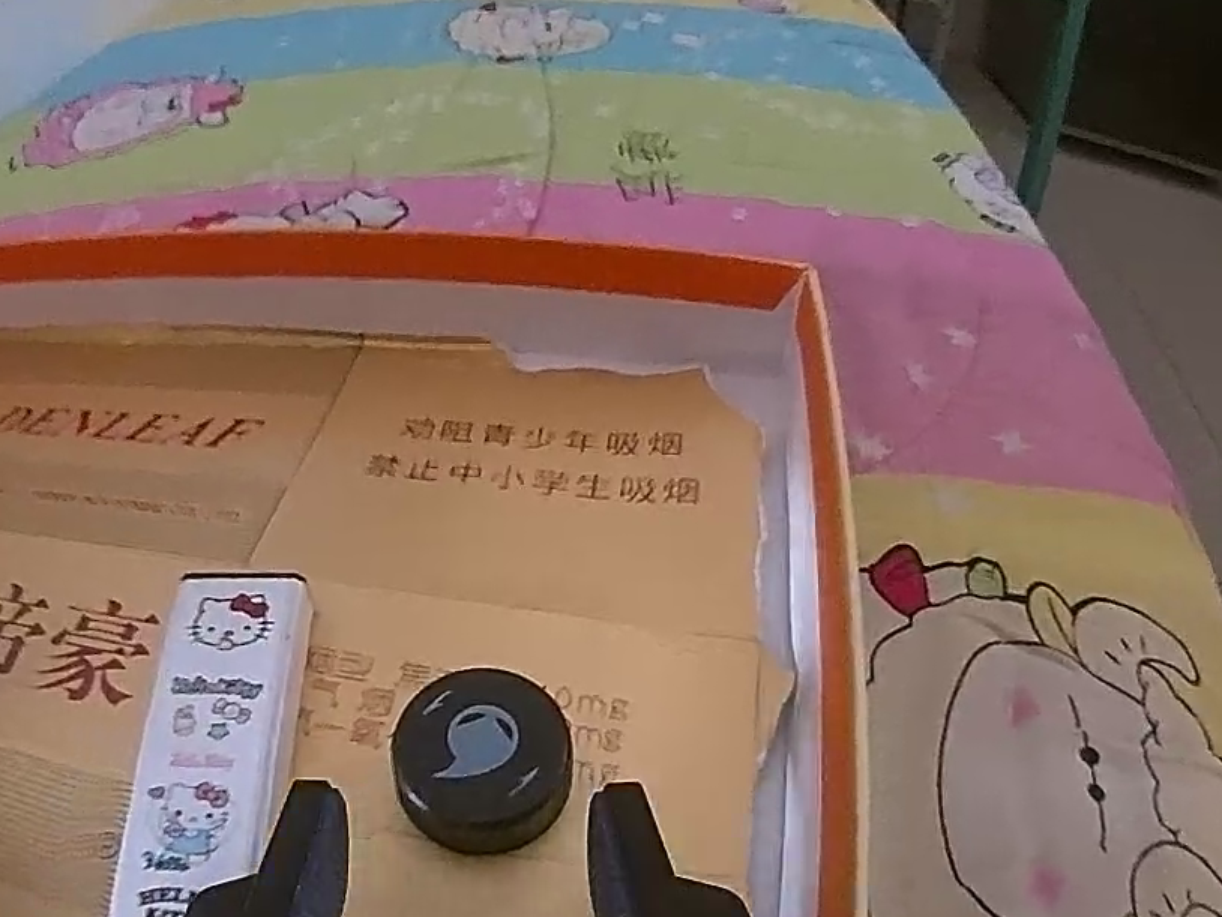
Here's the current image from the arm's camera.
**What's the depth to the black round lid located at (x=478, y=743)?
Options: 25.6 centimetres | 8.3 centimetres | 14.6 centimetres | 4.7 centimetres**
14.6 centimetres

**Planning a pinch grasp on the black round lid located at (x=478, y=743): how wide is it?
Options: 2.8 centimetres | 11.5 centimetres | 4.5 centimetres | 7.2 centimetres**
2.8 centimetres

